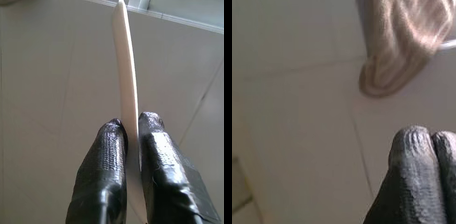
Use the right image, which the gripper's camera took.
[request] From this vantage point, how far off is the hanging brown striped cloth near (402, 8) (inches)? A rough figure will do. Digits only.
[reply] 15
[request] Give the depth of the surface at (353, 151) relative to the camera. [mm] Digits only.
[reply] 486
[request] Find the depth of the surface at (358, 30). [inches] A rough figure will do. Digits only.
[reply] 17
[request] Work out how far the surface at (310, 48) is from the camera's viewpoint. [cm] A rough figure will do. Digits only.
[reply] 47
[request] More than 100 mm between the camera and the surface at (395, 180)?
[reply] no
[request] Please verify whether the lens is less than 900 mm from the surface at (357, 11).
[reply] yes
